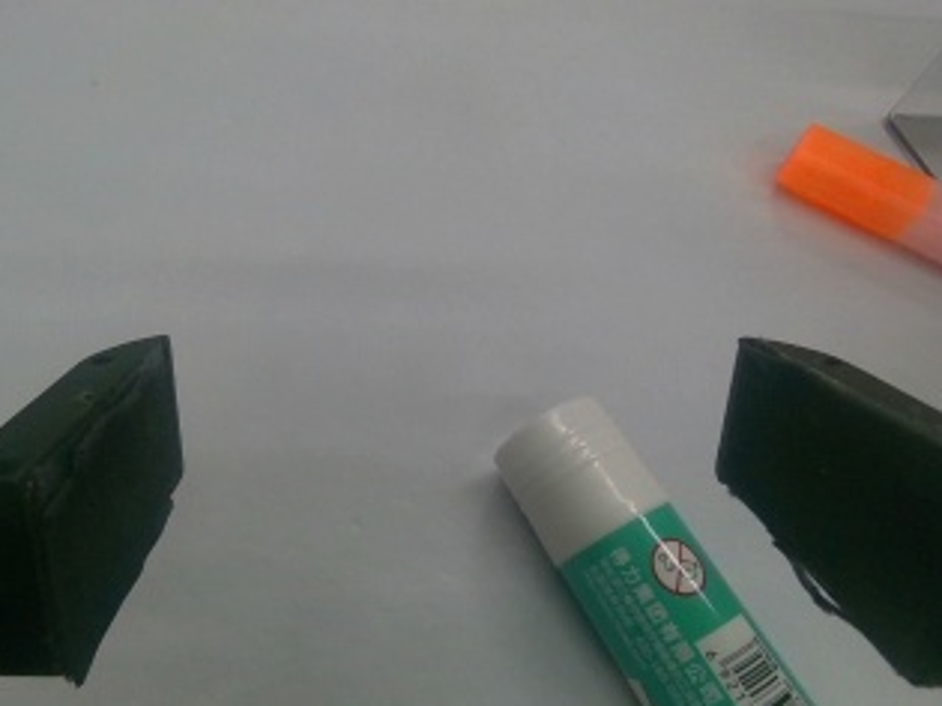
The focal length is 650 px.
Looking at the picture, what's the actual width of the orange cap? 2.1 centimetres
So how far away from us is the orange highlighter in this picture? 19.8 centimetres
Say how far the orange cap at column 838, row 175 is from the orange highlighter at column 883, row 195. 1.4 centimetres
